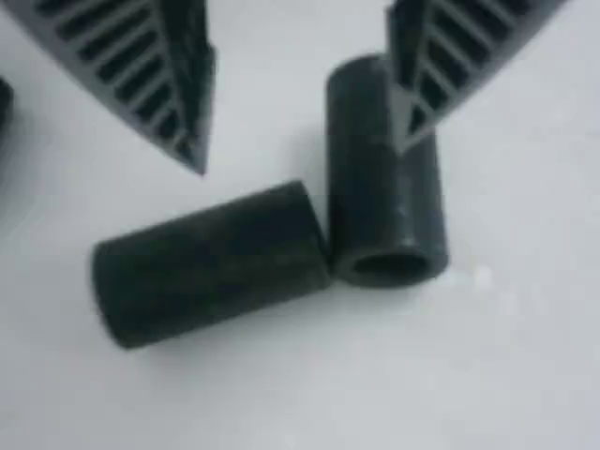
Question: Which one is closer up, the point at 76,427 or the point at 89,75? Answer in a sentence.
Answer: Looking at the point at 76,427 and the point at 89,75, the camera sits closer to the point at 89,75.

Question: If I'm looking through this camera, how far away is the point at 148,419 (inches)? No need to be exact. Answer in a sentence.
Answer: From the viewpoint of this photo, the point at 148,419 is 7 inches away.

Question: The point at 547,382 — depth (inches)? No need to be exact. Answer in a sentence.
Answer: Looking through the camera, the point at 547,382 is about 7 inches away.

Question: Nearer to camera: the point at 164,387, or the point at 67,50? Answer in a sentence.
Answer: Depth-wise, of the point at 164,387 and the point at 67,50, the nearer is the point at 67,50.

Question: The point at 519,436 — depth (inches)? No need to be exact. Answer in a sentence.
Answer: The point at 519,436 appears at a camera distance of 8 inches.

